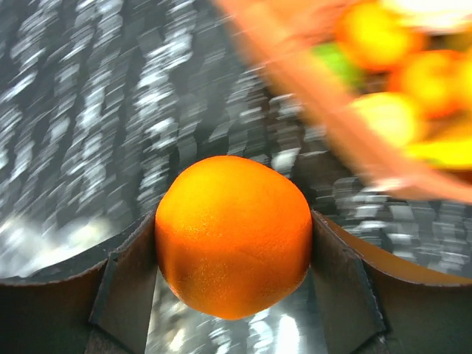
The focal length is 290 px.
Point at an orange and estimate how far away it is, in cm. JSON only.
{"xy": [233, 220], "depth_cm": 10.6}
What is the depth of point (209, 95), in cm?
42.8
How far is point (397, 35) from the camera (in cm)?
31.1
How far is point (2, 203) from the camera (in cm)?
46.5
